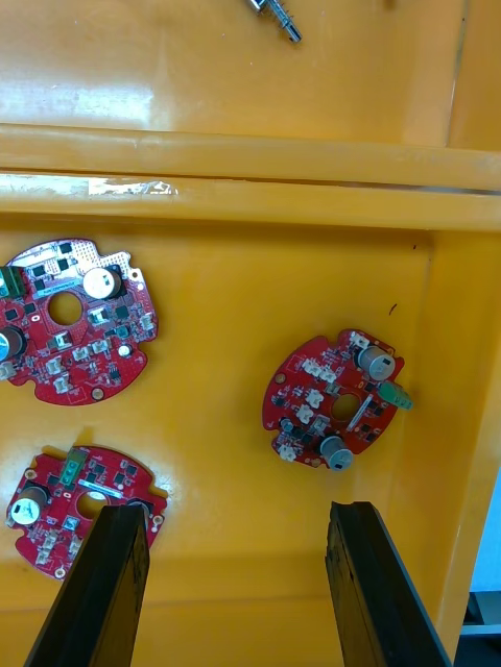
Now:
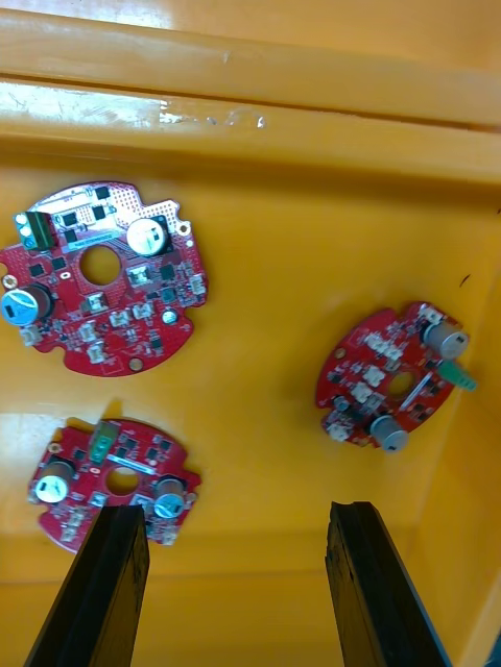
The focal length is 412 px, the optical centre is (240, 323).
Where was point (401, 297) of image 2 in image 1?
[335, 326]
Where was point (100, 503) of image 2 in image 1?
[72, 527]
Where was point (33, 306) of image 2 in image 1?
[5, 345]
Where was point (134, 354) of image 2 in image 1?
[95, 385]
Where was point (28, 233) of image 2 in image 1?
[2, 284]
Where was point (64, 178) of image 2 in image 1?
[34, 238]
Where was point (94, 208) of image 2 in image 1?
[59, 261]
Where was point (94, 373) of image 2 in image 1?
[61, 403]
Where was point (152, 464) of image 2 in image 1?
[120, 488]
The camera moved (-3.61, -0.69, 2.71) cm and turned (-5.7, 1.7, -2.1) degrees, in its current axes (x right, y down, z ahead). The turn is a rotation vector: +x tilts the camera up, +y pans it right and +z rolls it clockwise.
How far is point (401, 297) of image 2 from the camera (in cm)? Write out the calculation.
Match in image 1: (335, 326)
Lens distortion: small
With the camera's turn undone = (335, 326) rotated by (5.7, -1.7, 2.1) degrees = (323, 288)
Parallax in x = 323 - 401 = -78 px
Pixels from centre = 323 - 240 = 83 px
Depth = (focal length * move right - pixels from centre * move ahead) / parallax = (412 * (-3.61) - 83 * 2.71) / (-78) = (-1487.32 - 224.93) / (-78) = -1712.25 / (-78) = 22.0 cm
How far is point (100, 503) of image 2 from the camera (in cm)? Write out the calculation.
Match in image 1: (72, 527)
Lens distortion: small
With the camera's turn undone = (72, 527) rotated by (5.7, -1.7, 2.1) degrees = (59, 474)
Parallax in x = 59 - 100 = -41 px
Pixels from centre = 59 - 240 = -181 px
Depth = (focal length * move right - pixels from centre * move ahead) / parallax = (412 * (-3.61) - (-181) * 2.71) / (-41) = (-1487.32 - (-490.51)) / (-41) = -996.81 / (-41) = 24.3 cm
